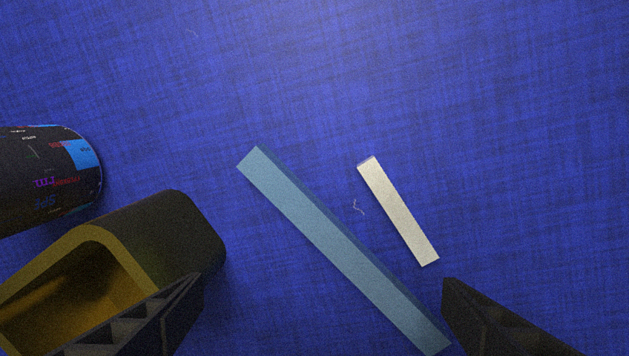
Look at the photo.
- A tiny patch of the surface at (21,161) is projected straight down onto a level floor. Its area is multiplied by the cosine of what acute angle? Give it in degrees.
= 90
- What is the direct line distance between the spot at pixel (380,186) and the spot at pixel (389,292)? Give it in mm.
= 57
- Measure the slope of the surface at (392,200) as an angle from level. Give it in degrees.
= 0
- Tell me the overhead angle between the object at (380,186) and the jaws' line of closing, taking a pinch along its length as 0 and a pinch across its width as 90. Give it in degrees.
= 55
